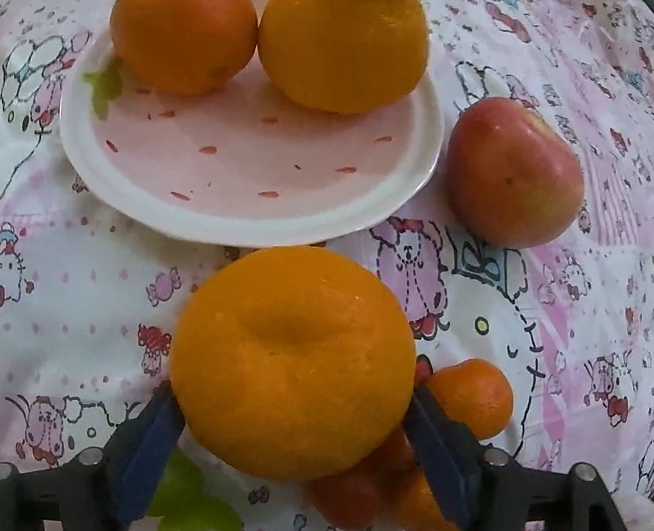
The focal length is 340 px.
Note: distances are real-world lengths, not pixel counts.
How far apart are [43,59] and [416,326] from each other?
11.05 inches

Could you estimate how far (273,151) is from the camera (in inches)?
6.50

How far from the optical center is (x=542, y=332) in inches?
6.84

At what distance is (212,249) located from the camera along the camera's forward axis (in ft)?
0.467

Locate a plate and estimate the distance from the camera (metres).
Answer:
(246, 180), 0.157 metres

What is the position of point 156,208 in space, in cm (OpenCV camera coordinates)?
(-6.5, -2.3, 11.9)

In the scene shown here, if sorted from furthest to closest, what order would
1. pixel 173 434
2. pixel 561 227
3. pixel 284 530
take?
pixel 561 227
pixel 284 530
pixel 173 434

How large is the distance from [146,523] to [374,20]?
230mm

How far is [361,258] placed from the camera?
16.0cm

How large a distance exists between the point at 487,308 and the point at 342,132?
0.122m

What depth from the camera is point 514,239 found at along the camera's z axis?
0.515ft

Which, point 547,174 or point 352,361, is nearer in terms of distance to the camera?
point 352,361

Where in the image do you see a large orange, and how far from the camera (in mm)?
(293, 361), 88 mm

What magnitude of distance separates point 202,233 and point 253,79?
0.110 m

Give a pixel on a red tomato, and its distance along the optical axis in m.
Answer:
(347, 491), 0.113 m

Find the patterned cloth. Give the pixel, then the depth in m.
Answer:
[13, 297], 0.107 m

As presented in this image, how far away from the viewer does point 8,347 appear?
102mm

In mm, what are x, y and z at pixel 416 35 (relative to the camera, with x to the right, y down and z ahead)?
(42, -102, 123)

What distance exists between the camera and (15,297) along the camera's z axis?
108mm

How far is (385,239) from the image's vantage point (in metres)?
0.166

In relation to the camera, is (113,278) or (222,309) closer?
(222,309)
